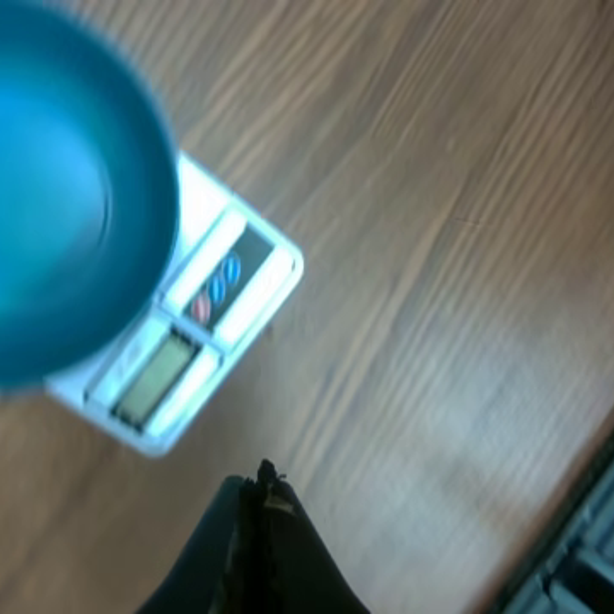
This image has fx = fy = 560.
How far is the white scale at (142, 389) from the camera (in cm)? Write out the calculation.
Physical size: about 15.7 cm
Edge pixels: (106, 429), (247, 206)
Size in the image = sqrt((247 - 106)^2 + (429 - 206)^2) = 264 px
Distance from the camera = focal length * physical size / size in the image = 560 * 15.7 / 264 = 33.3 cm
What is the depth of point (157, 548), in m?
0.36
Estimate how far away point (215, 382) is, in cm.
34.3
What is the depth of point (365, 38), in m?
0.35
